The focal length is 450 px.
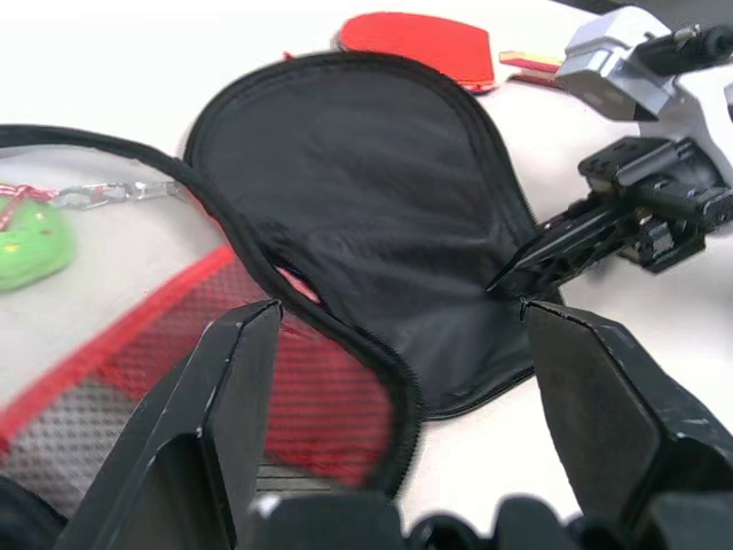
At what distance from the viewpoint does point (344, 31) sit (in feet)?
1.301

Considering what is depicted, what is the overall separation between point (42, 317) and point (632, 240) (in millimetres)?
263

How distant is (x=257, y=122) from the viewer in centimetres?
28.9

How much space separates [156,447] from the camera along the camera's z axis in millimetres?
57

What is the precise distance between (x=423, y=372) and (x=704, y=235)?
0.443 feet

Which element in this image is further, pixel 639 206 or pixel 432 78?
pixel 432 78

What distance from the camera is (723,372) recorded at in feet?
0.719

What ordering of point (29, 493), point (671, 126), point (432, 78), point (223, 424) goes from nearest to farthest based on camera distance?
point (223, 424)
point (29, 493)
point (671, 126)
point (432, 78)

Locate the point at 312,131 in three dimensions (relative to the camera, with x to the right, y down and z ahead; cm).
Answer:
(-3.5, -9.4, 29.0)

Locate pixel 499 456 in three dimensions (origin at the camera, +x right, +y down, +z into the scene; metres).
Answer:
(0.053, 0.071, 0.178)

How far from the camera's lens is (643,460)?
0.063 m

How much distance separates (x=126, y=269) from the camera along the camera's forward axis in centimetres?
21.1

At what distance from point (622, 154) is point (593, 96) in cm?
3.0

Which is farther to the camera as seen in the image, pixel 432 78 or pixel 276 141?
pixel 432 78

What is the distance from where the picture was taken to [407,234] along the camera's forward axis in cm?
24.2

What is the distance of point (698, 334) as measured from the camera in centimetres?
23.4

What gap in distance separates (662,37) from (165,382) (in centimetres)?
21.6

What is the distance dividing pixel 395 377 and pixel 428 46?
32.3 centimetres

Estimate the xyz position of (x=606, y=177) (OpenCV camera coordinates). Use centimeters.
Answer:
(11.0, -4.6, 20.6)

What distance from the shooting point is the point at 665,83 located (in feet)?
0.611

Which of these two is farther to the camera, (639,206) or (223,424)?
(639,206)

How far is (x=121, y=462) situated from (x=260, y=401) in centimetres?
2.9

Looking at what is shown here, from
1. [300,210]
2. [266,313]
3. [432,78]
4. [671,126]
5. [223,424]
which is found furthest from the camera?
[432,78]
